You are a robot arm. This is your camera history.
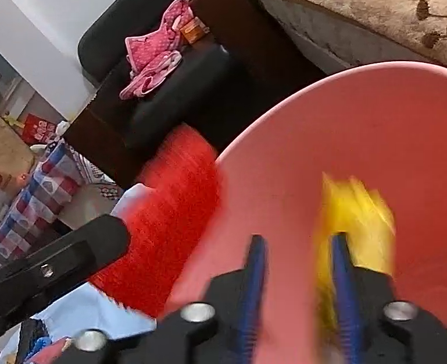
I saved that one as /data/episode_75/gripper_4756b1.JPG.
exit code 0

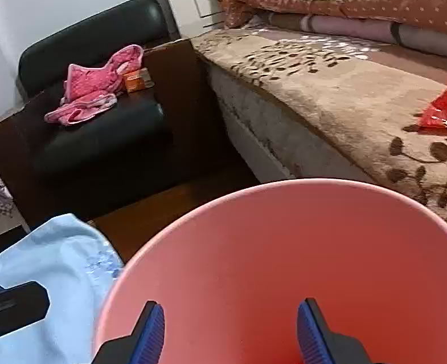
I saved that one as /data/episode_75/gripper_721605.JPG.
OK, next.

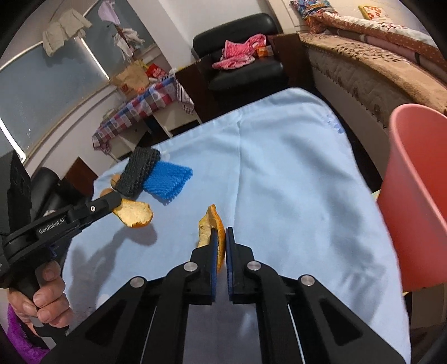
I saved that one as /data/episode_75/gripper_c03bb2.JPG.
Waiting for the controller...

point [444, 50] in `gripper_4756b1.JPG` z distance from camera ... 0.8 feet
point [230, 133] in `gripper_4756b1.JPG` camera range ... 4.6 feet
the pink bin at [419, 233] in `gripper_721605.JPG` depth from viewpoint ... 0.7 feet
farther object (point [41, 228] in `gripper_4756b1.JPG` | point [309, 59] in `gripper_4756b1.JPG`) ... point [41, 228] in `gripper_4756b1.JPG`
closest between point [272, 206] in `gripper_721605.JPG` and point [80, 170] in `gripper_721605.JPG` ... point [272, 206] in `gripper_721605.JPG`
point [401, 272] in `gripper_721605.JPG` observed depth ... 0.7 feet
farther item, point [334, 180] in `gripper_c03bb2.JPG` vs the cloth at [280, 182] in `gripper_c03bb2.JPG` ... the cloth at [280, 182] in `gripper_c03bb2.JPG`
